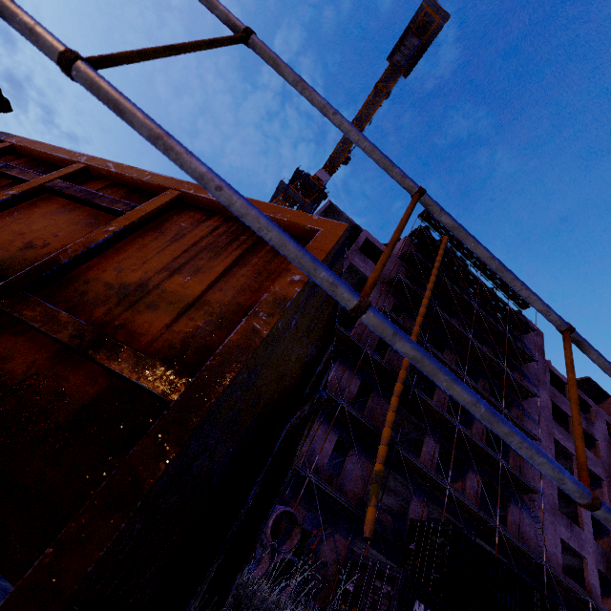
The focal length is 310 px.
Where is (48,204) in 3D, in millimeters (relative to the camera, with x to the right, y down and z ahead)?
(-1466, -574, 1740)

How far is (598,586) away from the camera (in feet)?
71.4

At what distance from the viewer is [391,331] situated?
551 millimetres

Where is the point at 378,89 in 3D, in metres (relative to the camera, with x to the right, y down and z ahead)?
(9.49, -28.09, 39.69)

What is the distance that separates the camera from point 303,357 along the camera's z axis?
5.13ft

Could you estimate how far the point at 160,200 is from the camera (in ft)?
5.51

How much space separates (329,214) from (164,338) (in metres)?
28.3

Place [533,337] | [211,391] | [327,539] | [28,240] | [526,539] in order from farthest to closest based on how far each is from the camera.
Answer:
[533,337] > [526,539] > [327,539] > [28,240] > [211,391]

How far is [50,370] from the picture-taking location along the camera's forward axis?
1.00 m

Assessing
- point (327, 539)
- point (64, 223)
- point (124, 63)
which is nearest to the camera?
point (124, 63)

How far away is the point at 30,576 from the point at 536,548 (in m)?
30.2

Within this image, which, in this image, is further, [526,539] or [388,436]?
[526,539]

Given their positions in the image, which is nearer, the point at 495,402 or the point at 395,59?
the point at 495,402

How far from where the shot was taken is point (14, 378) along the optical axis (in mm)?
978

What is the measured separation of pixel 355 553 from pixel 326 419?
648 centimetres

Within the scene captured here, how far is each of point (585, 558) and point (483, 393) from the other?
46.6 ft

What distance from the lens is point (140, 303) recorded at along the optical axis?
1217 millimetres

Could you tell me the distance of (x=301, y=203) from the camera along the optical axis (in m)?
41.2

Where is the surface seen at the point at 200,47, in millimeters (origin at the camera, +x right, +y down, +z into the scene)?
(-234, -577, 683)

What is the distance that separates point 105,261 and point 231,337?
0.83m

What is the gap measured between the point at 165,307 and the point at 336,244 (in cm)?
79

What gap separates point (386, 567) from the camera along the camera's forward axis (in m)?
10.8

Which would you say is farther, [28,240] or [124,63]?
[28,240]
